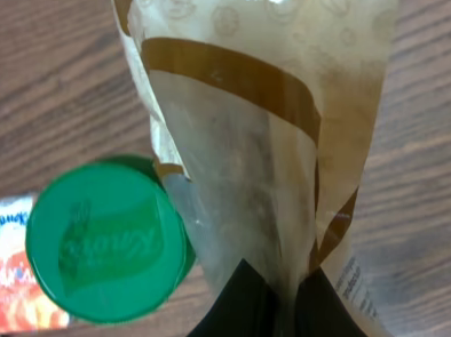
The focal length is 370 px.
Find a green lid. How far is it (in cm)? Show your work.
Position in the image: (109, 248)
Endpoints: (70, 172), (142, 316)
Size in the image = √((142 − 70)² + (316 − 172)²) = 161 px
True size ≈ 6.4 cm
Depth = focal length × true size ÷ size in the image = 370 × 6.4 ÷ 161 = 14.7 cm
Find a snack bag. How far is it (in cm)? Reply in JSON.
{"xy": [20, 309], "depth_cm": 20.8}
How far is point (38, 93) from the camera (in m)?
0.23
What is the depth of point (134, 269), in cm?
14.5
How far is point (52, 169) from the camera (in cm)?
23.2
